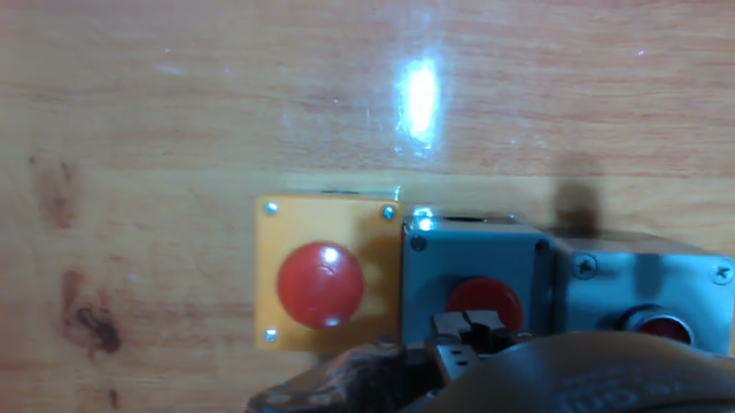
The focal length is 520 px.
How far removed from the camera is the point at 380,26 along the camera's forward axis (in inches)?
11.98

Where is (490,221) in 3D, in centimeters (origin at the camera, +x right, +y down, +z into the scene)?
(6.5, 0.7, 29.3)

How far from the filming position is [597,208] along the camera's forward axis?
0.311m

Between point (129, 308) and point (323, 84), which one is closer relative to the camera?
point (323, 84)

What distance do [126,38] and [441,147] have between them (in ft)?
0.652

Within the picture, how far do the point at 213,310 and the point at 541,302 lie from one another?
0.654 ft

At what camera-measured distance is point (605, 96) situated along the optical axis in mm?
304

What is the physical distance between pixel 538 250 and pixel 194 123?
0.211 m

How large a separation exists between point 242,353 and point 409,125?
0.178m

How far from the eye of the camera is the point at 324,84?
0.310 m

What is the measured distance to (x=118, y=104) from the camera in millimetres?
316

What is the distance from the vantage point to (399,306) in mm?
257

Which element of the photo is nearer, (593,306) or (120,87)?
(593,306)

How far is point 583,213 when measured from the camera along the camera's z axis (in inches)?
12.28

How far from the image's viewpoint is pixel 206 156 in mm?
318

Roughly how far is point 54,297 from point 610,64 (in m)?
0.368

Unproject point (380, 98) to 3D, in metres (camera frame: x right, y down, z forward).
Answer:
(0.003, -0.067, 0.309)

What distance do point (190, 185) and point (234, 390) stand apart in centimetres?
13.4

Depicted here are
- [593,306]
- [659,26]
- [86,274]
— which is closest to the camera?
[593,306]

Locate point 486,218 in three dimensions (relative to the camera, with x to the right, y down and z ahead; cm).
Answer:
(6.6, 0.5, 31.0)

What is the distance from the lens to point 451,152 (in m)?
0.311

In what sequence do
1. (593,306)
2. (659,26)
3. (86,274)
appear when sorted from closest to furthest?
(593,306) < (659,26) < (86,274)

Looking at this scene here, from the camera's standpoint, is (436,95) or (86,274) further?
(86,274)
